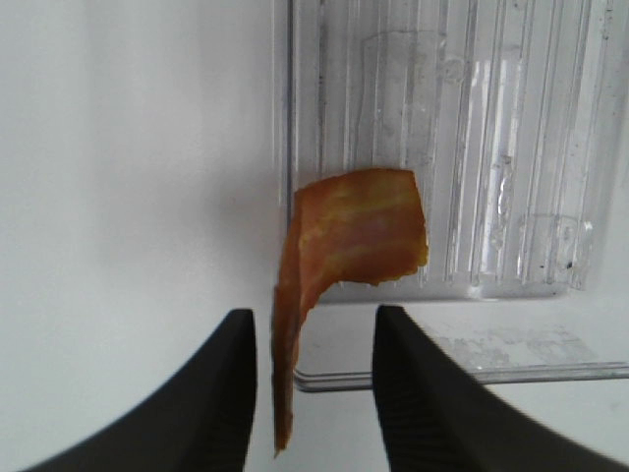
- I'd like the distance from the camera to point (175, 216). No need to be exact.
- I'd say 18 cm.
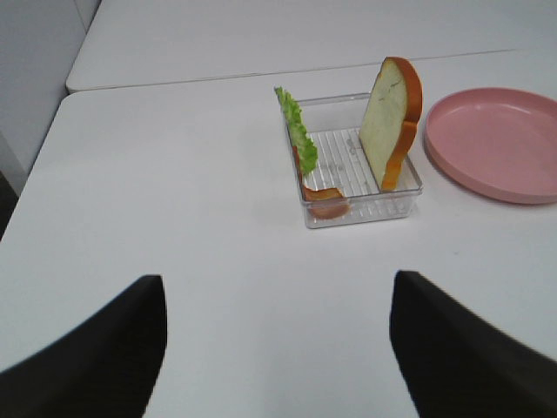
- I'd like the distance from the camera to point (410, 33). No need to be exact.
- I'd say 80 cm.
